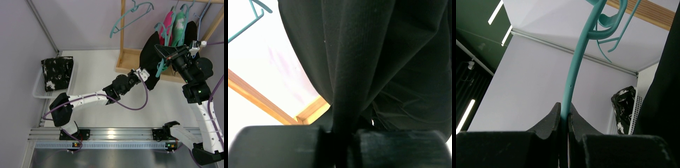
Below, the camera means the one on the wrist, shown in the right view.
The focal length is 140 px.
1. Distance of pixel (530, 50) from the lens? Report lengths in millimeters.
964
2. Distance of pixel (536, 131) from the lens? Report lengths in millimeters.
72
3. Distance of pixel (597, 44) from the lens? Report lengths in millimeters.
845
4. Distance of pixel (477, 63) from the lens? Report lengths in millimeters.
2633
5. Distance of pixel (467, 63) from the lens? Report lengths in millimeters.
2527
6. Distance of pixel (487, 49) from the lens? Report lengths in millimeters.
2504
